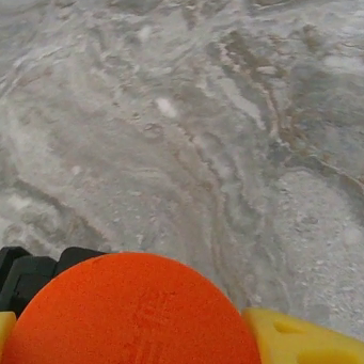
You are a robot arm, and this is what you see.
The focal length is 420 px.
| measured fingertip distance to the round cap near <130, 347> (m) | 0.016 |
